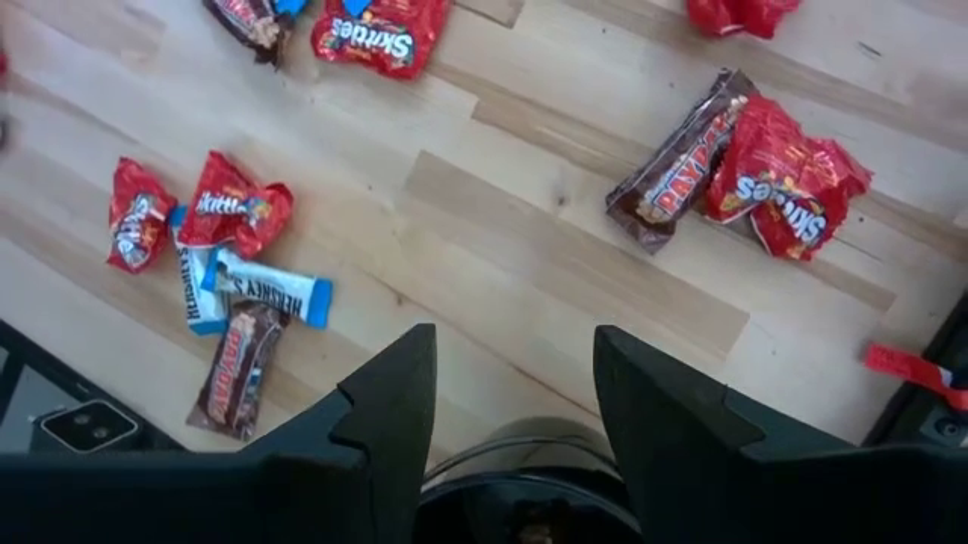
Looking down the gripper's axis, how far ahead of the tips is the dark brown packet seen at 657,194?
165 millimeters from the fingertips.
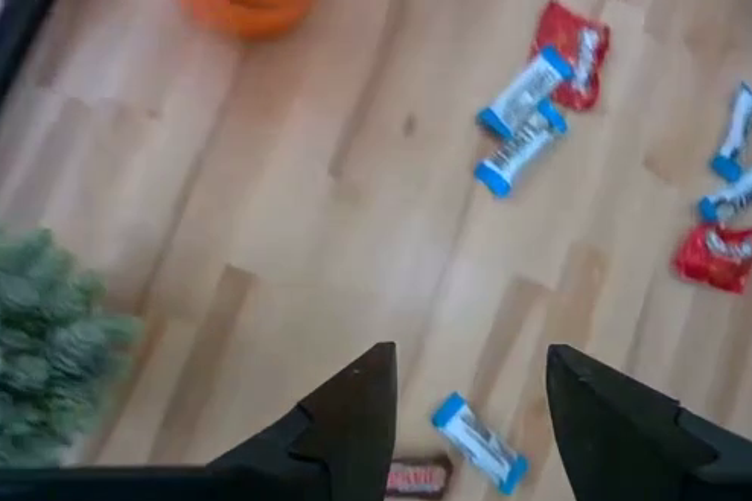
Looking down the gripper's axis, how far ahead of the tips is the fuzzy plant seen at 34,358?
125 millimeters from the fingertips.
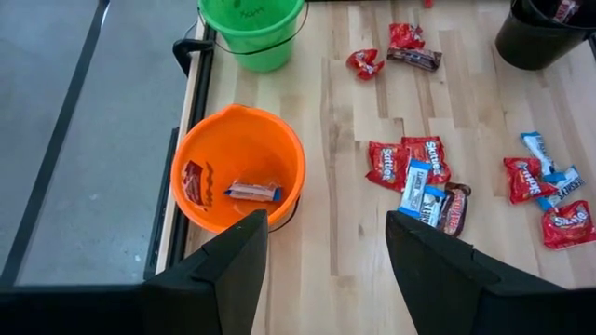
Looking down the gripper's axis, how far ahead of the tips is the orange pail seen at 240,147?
350 millimeters from the fingertips.
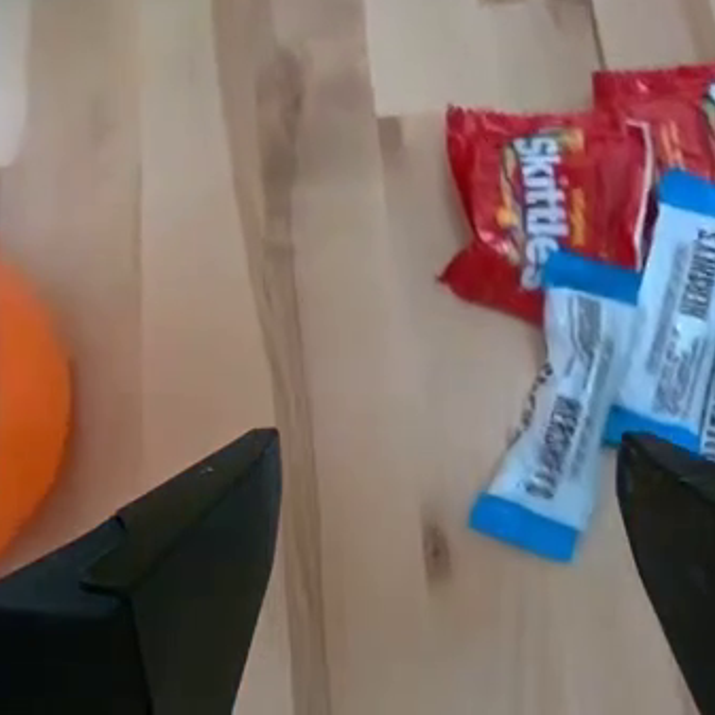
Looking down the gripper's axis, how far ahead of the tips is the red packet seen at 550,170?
139 millimeters from the fingertips.
